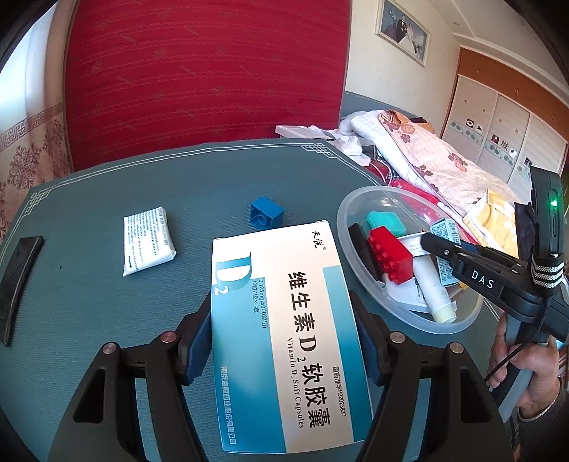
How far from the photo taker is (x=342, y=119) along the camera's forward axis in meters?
1.50

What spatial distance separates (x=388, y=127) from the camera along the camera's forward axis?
1275mm

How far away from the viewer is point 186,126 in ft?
3.01

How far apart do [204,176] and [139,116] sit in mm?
827

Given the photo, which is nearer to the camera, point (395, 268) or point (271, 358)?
point (271, 358)

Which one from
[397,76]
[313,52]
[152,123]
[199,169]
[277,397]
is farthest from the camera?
[397,76]

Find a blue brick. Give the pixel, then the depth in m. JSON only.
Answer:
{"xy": [267, 213], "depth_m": 0.227}

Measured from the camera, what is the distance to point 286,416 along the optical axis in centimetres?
6.4

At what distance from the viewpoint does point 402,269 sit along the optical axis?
0.19 m

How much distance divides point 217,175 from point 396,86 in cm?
254.8

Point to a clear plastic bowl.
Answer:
(423, 325)

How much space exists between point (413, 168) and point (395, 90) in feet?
4.65

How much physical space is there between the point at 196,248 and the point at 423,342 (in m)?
0.25

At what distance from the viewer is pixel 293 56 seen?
3.169 feet

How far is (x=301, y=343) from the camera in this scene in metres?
0.08

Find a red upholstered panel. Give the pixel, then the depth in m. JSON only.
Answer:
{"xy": [206, 71], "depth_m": 0.798}

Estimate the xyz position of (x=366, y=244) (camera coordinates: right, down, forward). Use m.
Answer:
(0.093, 0.006, 0.227)

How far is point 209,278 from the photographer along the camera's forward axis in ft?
0.64

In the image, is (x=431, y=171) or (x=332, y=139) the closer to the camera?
(x=332, y=139)

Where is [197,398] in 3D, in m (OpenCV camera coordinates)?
(-0.059, 0.113, 0.116)

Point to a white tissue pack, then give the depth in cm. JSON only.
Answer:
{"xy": [147, 242], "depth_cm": 19.0}
